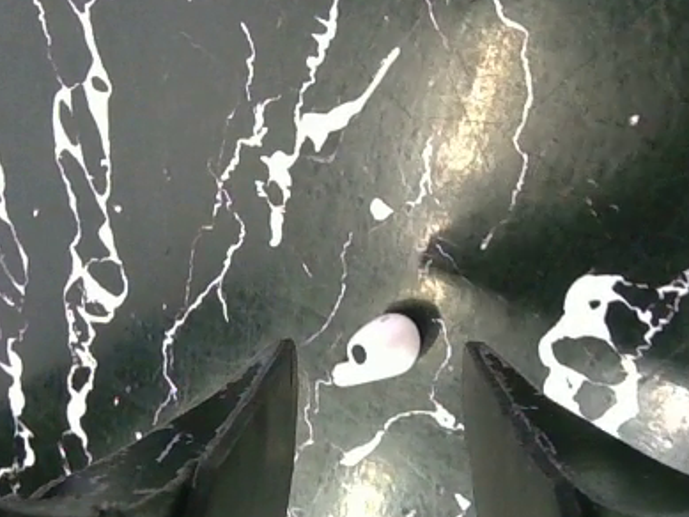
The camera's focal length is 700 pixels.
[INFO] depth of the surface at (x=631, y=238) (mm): 147
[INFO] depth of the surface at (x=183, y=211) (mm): 208
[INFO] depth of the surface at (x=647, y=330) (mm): 151
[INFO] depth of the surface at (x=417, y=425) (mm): 188
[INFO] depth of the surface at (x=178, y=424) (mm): 100
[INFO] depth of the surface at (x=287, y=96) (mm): 180
